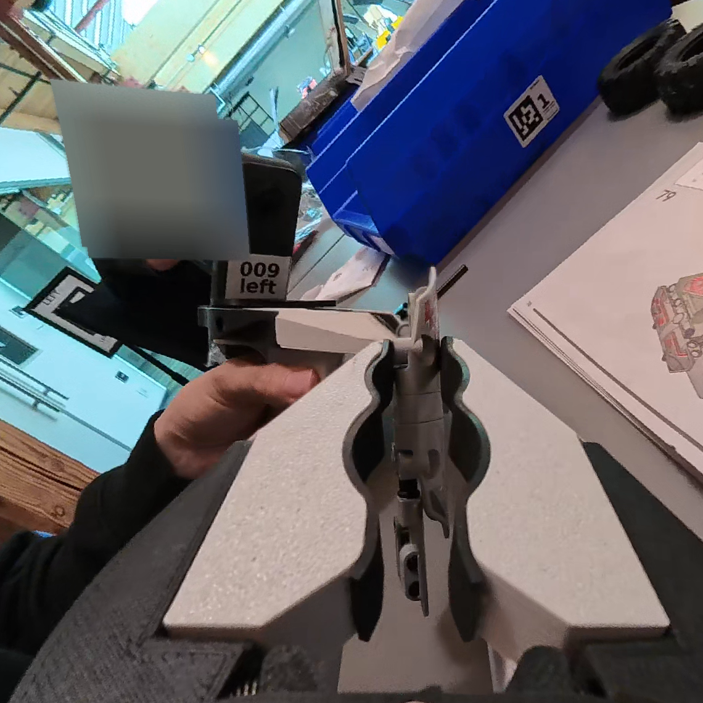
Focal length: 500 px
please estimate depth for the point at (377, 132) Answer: 0.347 meters.
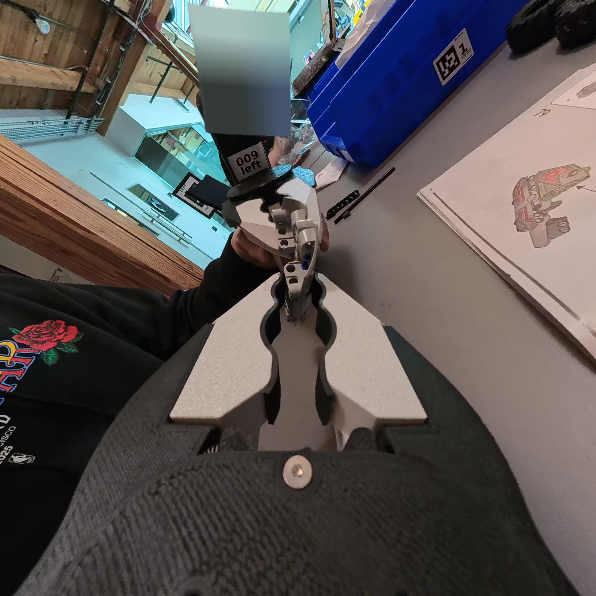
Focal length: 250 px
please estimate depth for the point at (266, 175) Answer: 0.257 meters.
